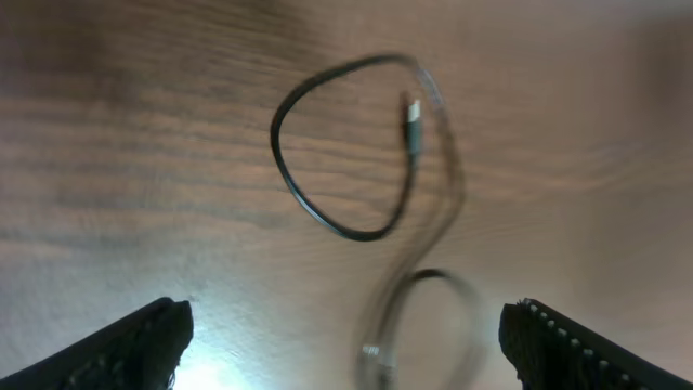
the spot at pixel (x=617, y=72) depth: 0.459 meters
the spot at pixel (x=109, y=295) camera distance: 0.172 meters
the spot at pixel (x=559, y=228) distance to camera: 0.416 meters
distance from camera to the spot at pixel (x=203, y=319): 0.197 meters
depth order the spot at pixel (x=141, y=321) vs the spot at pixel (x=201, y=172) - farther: The spot at pixel (x=201, y=172)
